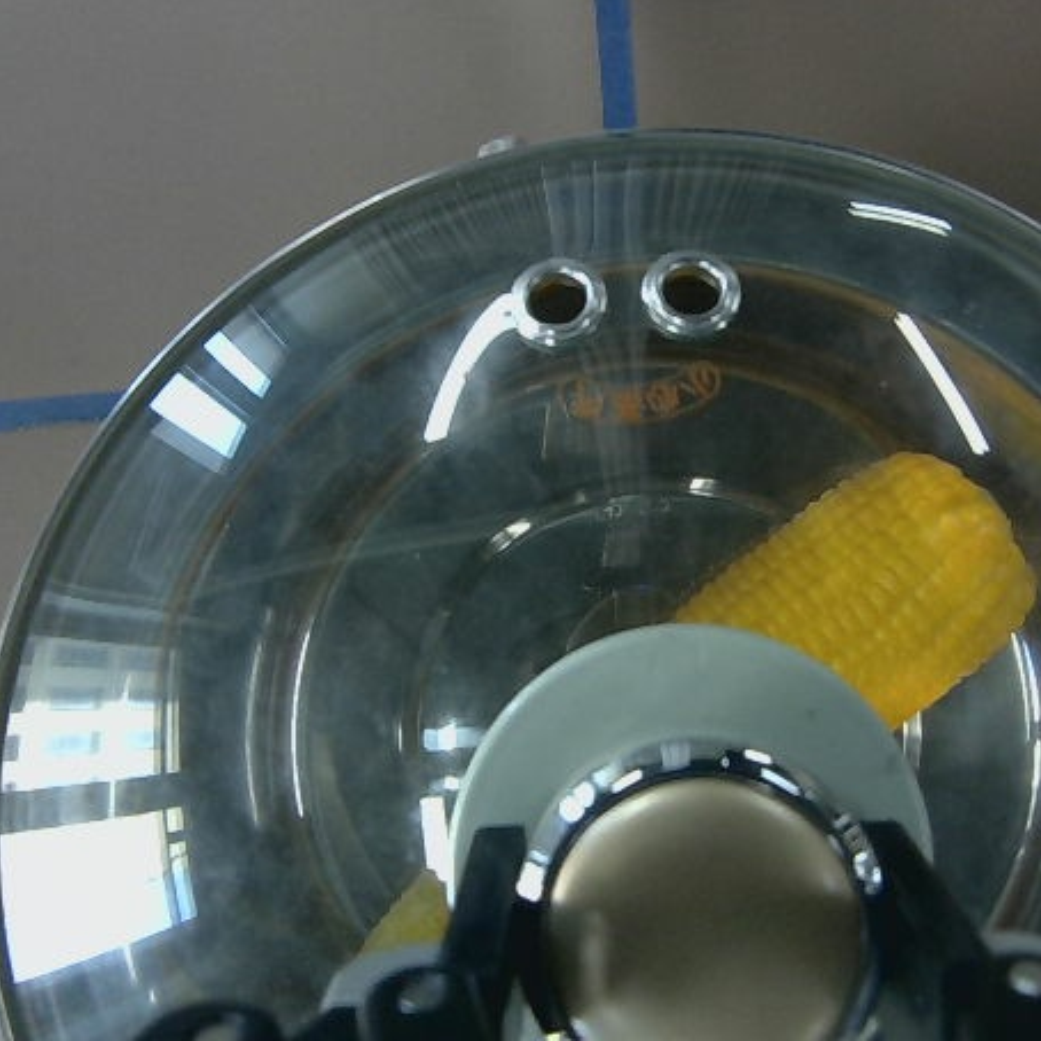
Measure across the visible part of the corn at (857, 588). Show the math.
Physical span ≈ 5.0 cm
Opposite edges: (801, 514), (939, 697)
Span in pixels = sqrt((939 - 801)^2 + (697 - 514)^2) = 229 px
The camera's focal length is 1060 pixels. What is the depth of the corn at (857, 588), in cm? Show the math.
Depth = focal length * physical span / span in pixels = 1060 * 5.0 / 229 = 23.1 cm
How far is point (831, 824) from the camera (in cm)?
13.4
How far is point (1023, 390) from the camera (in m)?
0.202
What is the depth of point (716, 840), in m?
0.131
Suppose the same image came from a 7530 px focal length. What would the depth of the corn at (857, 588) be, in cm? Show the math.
Depth = focal length * physical span / span in pixels = 7530 * 5.0 / 229 = 164.4 cm
